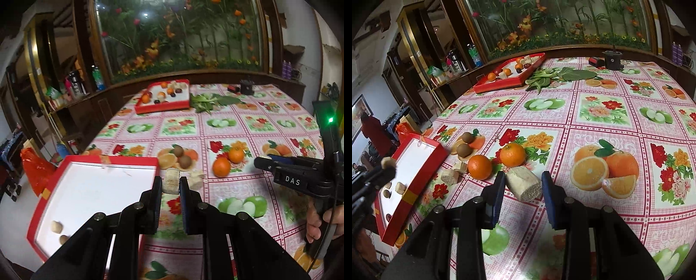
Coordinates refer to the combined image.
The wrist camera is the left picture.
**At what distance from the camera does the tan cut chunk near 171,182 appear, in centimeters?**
12.6 cm.

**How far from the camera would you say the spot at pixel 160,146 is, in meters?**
0.317 m.

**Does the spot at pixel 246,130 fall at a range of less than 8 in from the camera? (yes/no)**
No.

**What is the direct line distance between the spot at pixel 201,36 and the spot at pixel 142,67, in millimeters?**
694 mm.

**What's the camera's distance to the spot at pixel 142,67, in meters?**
1.172 m.

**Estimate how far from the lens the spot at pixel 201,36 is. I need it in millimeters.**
964 mm.

